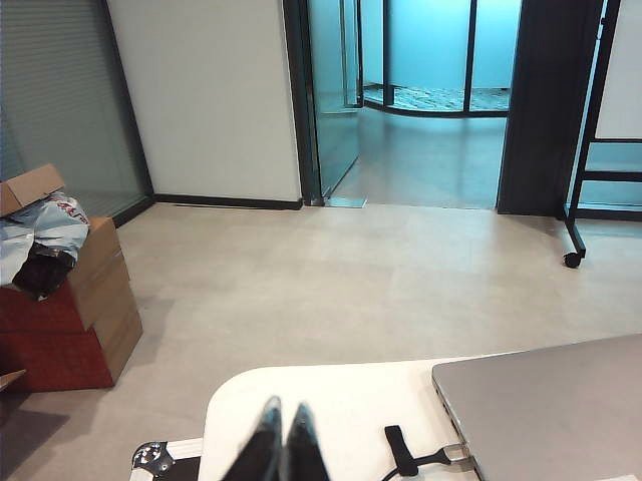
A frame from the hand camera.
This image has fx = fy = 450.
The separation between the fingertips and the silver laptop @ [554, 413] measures 343mm.
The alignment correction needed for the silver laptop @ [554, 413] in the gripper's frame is 186mm right and 217mm down.
